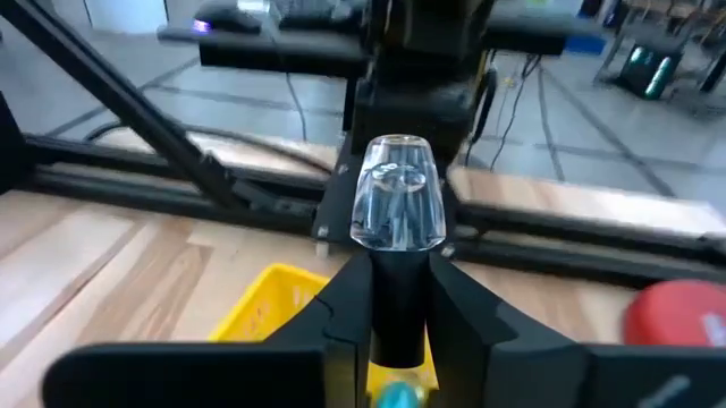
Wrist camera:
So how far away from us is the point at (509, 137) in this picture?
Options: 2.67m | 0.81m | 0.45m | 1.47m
2.67m
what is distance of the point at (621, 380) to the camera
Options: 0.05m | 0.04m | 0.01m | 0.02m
0.04m
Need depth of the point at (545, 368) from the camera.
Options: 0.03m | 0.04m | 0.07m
0.04m
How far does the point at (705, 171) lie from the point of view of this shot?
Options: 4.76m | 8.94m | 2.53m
2.53m
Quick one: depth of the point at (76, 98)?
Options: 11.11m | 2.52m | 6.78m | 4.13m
2.52m
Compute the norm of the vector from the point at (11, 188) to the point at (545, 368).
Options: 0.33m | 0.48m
0.48m
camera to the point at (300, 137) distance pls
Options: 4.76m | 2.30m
2.30m
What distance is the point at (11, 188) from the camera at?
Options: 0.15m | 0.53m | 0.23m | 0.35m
0.35m
